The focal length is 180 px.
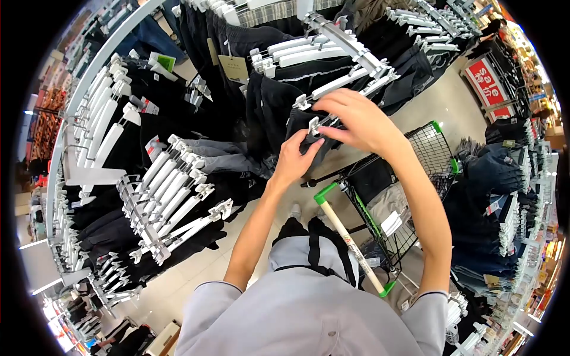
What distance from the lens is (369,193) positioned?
92.8cm

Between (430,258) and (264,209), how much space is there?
0.367 m

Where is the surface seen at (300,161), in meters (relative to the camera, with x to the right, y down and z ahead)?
(0.016, -0.064, 0.399)

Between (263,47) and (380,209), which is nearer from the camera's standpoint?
(263,47)

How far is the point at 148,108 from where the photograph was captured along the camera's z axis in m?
0.316

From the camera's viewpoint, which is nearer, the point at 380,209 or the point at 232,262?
the point at 232,262

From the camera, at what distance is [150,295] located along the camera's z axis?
4.009 feet

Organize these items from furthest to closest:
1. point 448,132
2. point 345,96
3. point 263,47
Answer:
point 448,132 > point 263,47 > point 345,96

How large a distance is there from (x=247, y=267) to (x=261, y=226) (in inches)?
4.24

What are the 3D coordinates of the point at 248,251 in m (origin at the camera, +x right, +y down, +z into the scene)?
(-0.105, 0.143, 0.395)

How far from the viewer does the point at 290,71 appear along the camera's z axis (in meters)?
0.383

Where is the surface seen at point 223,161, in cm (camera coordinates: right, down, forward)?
(-18.3, -7.4, 44.3)

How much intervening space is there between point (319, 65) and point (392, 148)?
1.043ft

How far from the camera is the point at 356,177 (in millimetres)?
924

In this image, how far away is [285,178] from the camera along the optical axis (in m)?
0.409

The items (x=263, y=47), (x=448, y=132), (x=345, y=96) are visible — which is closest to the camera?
(x=345, y=96)

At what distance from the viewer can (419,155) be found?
1.035 metres

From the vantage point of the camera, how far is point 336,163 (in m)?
1.625

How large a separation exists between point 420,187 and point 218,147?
540mm

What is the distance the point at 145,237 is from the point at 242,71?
0.450 m

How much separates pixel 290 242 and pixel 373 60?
1.830 feet

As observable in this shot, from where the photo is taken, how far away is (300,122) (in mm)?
436
